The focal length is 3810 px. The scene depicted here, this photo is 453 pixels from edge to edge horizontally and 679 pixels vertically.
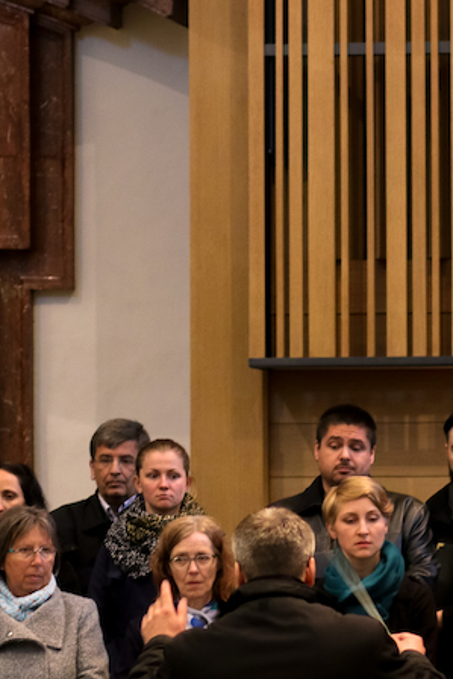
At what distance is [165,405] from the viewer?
1633cm

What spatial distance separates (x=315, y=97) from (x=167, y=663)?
6.75 metres

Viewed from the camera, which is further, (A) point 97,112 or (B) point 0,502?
(A) point 97,112

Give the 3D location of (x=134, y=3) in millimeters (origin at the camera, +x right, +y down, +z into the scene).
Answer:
(-395, -1434, 16294)

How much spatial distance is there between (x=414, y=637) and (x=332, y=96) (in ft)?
20.9

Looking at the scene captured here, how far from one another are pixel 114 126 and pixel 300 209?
2080mm

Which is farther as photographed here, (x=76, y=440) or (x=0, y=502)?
(x=76, y=440)

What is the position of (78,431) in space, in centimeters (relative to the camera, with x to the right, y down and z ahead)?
(-64, 39, 1634)

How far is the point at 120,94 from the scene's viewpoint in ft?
53.7

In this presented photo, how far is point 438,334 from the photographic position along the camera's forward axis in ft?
46.9

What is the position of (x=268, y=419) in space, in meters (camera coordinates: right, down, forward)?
(0.16, 0.30, 14.53)

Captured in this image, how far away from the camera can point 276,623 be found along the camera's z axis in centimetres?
793

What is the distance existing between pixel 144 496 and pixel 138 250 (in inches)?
177

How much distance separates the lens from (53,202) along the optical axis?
1630cm

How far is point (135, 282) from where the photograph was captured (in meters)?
16.3

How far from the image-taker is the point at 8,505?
1237 cm

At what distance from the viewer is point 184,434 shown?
1636cm

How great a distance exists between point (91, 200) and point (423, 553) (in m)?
5.12

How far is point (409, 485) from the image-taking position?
14.5 meters

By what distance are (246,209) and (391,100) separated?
0.70 metres

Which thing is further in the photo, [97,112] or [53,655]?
[97,112]
